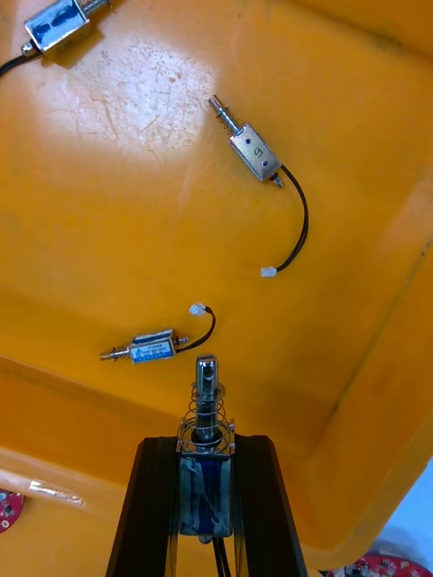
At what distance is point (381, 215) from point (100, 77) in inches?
7.19

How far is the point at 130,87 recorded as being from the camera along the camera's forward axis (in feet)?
0.652

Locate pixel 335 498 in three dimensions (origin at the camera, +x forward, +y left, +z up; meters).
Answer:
(0.222, -0.081, -0.138)

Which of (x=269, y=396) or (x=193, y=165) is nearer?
(x=193, y=165)

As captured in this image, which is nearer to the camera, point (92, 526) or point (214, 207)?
point (214, 207)

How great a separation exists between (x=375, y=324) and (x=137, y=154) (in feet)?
0.610

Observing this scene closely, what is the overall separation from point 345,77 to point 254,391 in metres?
0.204

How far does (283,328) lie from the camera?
0.778 ft

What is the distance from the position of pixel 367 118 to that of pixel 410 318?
120 millimetres

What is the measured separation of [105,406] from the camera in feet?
0.815

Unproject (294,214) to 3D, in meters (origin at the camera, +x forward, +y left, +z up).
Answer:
(0.215, -0.053, 0.040)

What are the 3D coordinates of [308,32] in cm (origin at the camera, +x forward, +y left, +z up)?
(18.8, -5.4, 13.3)

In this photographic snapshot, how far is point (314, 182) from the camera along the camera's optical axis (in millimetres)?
210

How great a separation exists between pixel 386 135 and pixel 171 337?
0.177 meters

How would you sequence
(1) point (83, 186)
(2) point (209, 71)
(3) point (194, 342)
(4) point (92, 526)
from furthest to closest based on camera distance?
(4) point (92, 526) > (3) point (194, 342) > (1) point (83, 186) > (2) point (209, 71)

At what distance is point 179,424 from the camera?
0.843 ft

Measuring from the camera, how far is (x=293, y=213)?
21.5 centimetres

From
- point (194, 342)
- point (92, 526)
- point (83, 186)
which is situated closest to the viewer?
point (83, 186)

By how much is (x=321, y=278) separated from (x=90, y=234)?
14.9 cm

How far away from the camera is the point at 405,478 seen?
0.619ft

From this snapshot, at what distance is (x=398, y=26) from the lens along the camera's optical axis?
0.181m

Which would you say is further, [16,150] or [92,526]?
[92,526]

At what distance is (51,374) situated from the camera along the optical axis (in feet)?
0.834
